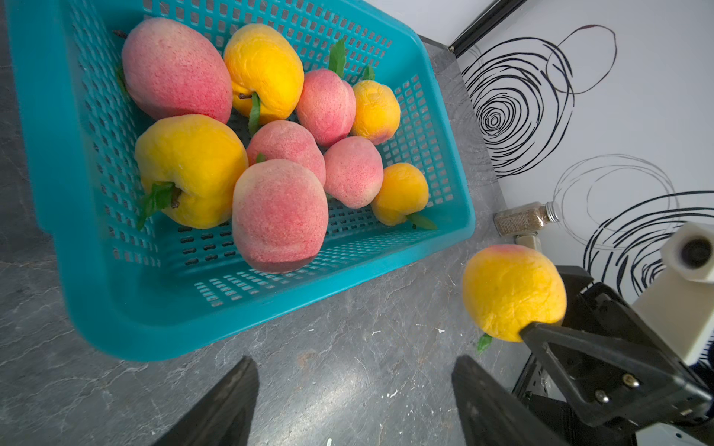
Operator: Do we move right or left to line up with the pink peach at (x=283, y=140)?
Robot: left
Operator: Do we move right or left to line up with the teal basket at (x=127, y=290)?
Robot: left
Operator: As viewed from the wrist camera, by how much is the pink peach at (x=283, y=140) above or below the gripper's line? Report lengths in millimetres. Just the number. Count up as positive.
Robot: 51
Operator: What advance is still needed to bring the fingertips level with the pink peach at (x=283, y=140)? Report lengths in millimetres. Just the number.
Robot: 167
Operator: how far till the fingertips are even with the teal basket
Report lengths in millimetres. Just the number.
Robot: 33
